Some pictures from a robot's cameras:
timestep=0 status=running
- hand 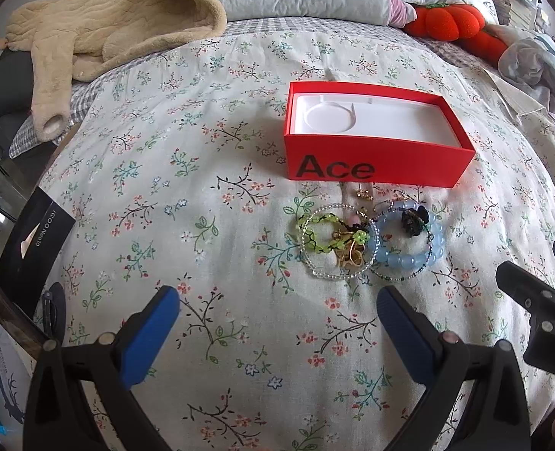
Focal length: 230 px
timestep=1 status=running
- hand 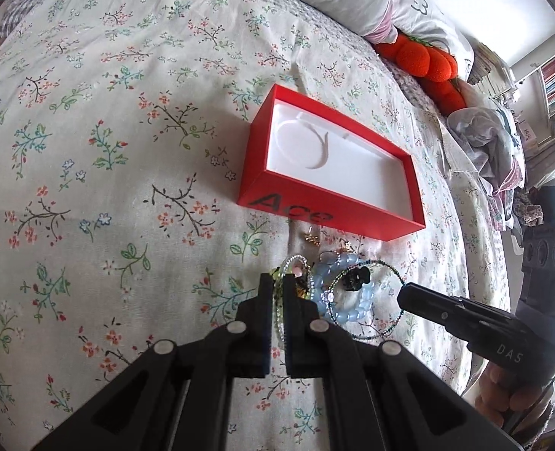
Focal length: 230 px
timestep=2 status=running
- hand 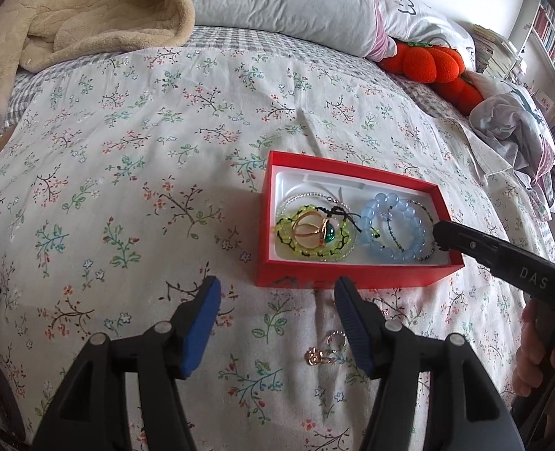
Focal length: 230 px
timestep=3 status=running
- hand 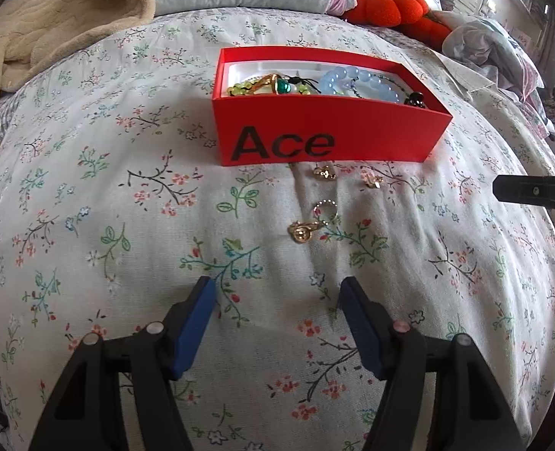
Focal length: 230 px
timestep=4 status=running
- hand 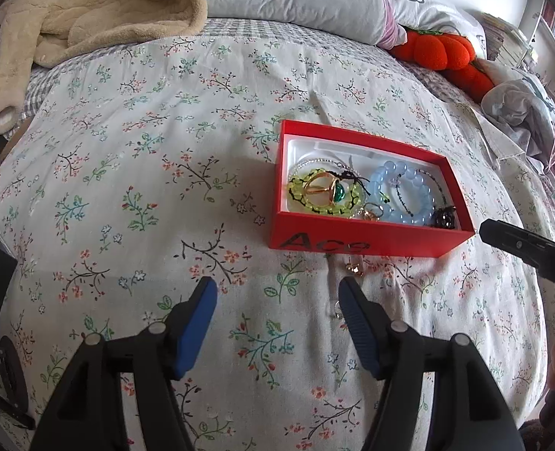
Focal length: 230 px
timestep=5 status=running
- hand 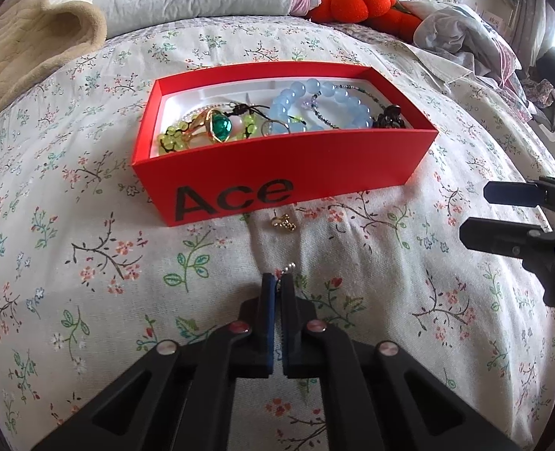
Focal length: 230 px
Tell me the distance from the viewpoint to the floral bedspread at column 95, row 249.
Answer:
11.3 cm
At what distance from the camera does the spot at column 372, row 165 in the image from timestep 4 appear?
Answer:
19.8 cm
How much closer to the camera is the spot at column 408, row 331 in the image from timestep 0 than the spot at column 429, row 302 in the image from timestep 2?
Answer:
11.8 cm
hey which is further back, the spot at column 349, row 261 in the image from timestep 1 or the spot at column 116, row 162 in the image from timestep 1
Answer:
the spot at column 349, row 261 in the image from timestep 1
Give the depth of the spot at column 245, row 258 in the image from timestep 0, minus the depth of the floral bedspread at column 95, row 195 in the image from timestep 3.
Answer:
5.8 cm
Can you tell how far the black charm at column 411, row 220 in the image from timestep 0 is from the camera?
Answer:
17.0 cm
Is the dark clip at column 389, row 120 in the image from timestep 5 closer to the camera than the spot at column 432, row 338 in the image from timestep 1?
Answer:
yes
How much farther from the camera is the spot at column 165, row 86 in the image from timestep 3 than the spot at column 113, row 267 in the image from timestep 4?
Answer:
6.6 cm
